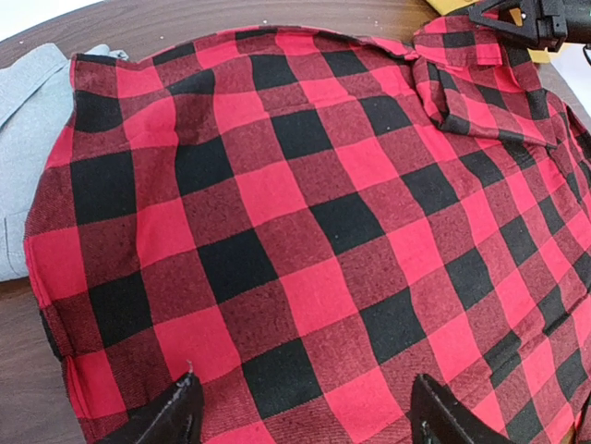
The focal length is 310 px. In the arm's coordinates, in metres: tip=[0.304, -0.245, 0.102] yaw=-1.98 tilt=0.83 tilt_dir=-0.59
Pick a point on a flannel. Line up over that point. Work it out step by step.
Flannel: at (317, 217)
Spot straight below the gripper: (278, 375)
Error right in the picture ≈ 0.023 m
Error up in the picture ≈ 0.102 m
Picture right, in the arm's axes = (cos(yaw), sin(yaw)) = (cos(-1.98), sin(-1.98)) = (-0.398, -0.917)
Picture up, in the arm's axes = (-sin(yaw), cos(yaw)) = (0.917, -0.398)
Move = error right * picture right + error up * picture up = 0.023 * (-0.398, -0.917) + 0.102 * (0.917, -0.398) = (0.084, -0.062) m
New position = tip + move = (0.304, -0.245) + (0.084, -0.062) = (0.388, -0.307) m
Length of the move = sqrt(0.084^2 + (-0.062)^2) = 0.104 m
Already lined up (within 0.02 m)? 0.104 >= 0.02, so no
